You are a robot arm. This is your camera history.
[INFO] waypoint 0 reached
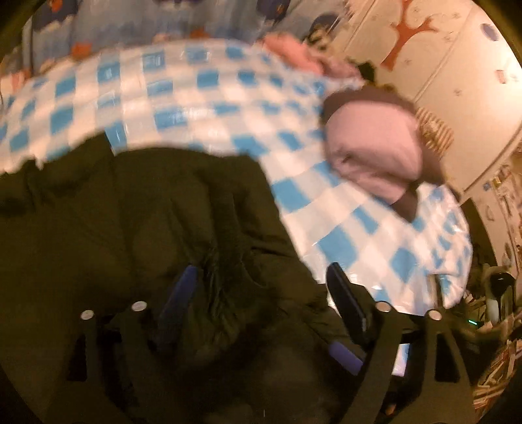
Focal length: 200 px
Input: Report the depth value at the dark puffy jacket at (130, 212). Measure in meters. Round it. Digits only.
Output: 0.17
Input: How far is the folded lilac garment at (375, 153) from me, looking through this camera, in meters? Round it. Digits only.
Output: 0.33
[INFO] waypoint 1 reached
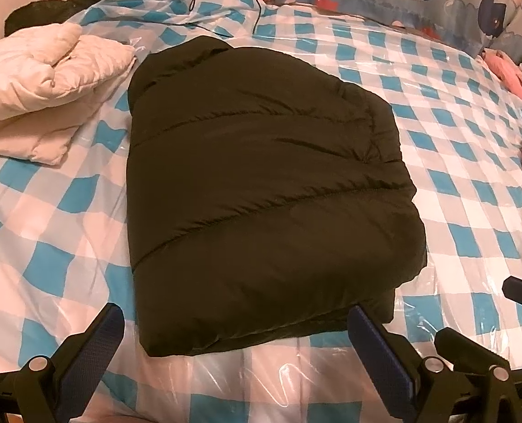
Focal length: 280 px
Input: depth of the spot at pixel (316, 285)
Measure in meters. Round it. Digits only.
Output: 0.16
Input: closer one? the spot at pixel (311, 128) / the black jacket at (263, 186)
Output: black jacket at (263, 186)
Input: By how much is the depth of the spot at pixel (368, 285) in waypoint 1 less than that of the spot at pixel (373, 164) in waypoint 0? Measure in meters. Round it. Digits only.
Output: 0.17
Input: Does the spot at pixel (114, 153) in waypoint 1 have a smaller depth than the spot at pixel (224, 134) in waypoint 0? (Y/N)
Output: N
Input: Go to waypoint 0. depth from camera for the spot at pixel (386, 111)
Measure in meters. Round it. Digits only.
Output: 0.34
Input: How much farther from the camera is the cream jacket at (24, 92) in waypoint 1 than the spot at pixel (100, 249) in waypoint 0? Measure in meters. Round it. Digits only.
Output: 0.08
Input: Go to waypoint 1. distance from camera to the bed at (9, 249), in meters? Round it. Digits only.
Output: 0.22
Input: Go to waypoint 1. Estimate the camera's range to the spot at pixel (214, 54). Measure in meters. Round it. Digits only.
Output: 0.30
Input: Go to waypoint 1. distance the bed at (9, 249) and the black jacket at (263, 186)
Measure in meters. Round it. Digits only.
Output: 0.29
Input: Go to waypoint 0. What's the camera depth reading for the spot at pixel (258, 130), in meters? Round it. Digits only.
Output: 0.34
